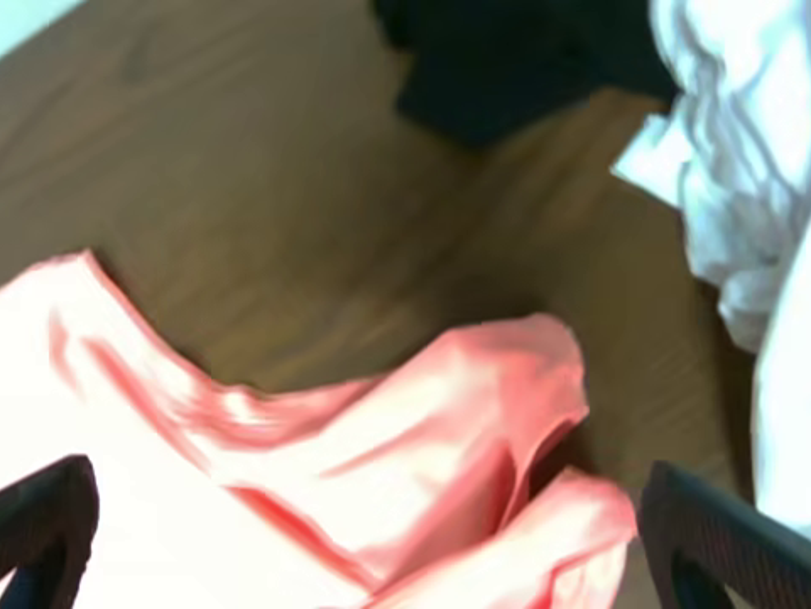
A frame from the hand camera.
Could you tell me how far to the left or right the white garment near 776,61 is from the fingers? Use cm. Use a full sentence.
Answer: To be in line with the white garment near 776,61, the fingertips should slide 15.2 cm right.
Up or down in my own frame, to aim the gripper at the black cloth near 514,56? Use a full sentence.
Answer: In the tool frame, pointing straight at the black cloth near 514,56 requires the gripper to move up.
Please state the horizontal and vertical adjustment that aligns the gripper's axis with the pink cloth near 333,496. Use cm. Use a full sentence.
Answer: To line the gripper up with the pink cloth near 333,496 in its own frame, it should move 1.7 cm left and 12.2 cm down.
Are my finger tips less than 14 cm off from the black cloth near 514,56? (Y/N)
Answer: N.
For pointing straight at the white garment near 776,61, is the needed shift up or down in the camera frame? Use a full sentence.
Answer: To line up on the white garment near 776,61, the camera view shows the gripper should go up.
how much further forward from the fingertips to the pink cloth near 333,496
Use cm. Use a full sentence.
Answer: The forward distance from the fingertips along the gripper's pointing direction to the pink cloth near 333,496 is 12.7 cm.
